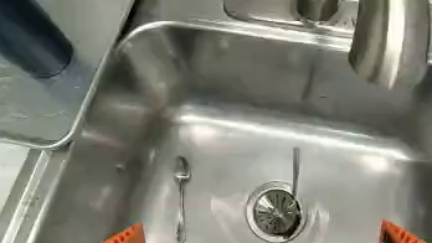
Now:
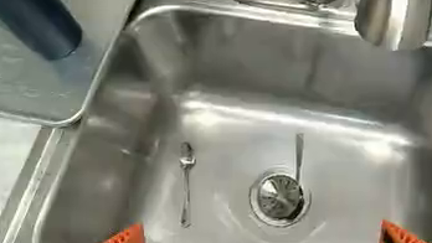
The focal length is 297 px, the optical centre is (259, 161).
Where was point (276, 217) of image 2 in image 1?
[273, 233]
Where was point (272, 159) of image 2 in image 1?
[268, 173]
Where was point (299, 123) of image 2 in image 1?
[296, 137]
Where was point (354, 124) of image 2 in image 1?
[352, 138]
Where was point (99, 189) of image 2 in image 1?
[93, 207]
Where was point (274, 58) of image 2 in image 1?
[270, 74]
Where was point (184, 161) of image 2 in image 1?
[179, 176]
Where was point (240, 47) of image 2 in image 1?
[235, 62]
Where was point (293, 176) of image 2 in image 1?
[290, 191]
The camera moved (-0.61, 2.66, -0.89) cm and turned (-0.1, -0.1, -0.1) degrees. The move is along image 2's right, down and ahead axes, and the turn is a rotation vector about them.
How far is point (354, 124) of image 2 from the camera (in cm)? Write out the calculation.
Match in image 1: (352, 138)
Lens distortion: small
Corrected for the turn = (352, 138) rotated by (0.1, 0.1, 0.1) degrees = (353, 138)
Parallax in y = 138 - 124 = 14 px
Pixels from centre = 138 - 161 = -23 px
Depth = (focal length × move down - pixels from centre × move ahead) / parallax = (297 × 2.66 - (-23) × (-0.89)) / 14 = (790.02 - 20.47) / 14 = 769.55 / 14 = 55.0 cm
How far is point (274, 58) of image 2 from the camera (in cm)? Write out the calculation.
Match in image 1: (270, 74)
Lens distortion: small
Corrected for the turn = (270, 74) rotated by (0.1, 0.1, 0.1) degrees = (271, 73)
Parallax in y = 73 - 58 = 15 px
Pixels from centre = 73 - 161 = -88 px
Depth = (focal length × move down - pixels from centre × move ahead) / parallax = (297 × 2.66 - (-88) × (-0.89)) / 15 = (790.02 - 78.32) / 15 = 711.7 / 15 = 47.4 cm
